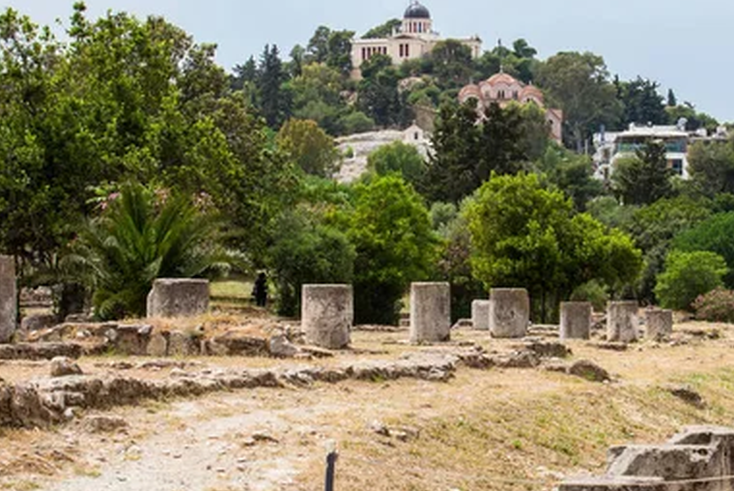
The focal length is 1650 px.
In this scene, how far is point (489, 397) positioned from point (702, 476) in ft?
27.9

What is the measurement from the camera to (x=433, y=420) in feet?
67.8

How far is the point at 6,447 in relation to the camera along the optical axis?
50.0 feet

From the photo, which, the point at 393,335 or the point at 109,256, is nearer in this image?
the point at 109,256

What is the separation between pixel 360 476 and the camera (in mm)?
16477

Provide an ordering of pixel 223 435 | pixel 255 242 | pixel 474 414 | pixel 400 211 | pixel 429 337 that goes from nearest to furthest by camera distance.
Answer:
1. pixel 223 435
2. pixel 474 414
3. pixel 429 337
4. pixel 255 242
5. pixel 400 211

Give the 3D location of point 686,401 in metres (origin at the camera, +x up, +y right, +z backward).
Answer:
(-2.81, 5.78, -29.57)

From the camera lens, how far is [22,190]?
35.1 meters

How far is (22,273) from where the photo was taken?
37.6m

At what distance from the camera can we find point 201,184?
42.3m

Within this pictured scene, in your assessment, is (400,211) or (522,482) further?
(400,211)

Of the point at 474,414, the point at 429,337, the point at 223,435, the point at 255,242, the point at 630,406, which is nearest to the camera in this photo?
the point at 223,435

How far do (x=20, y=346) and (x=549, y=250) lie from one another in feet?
105

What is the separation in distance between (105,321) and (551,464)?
33.4 ft

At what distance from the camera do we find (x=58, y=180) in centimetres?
3596

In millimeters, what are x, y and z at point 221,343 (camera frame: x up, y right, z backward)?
(-1507, -2250, -25554)

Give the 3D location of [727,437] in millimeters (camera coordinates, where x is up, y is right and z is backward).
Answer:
(-2031, 3807, -17248)

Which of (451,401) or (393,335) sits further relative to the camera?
(393,335)

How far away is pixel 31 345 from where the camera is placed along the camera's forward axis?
24.1m

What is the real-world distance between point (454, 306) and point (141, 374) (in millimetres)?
44449

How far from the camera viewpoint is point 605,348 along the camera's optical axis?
40.3 meters

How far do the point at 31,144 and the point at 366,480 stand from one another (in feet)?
66.6

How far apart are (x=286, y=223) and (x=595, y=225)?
40.7 ft
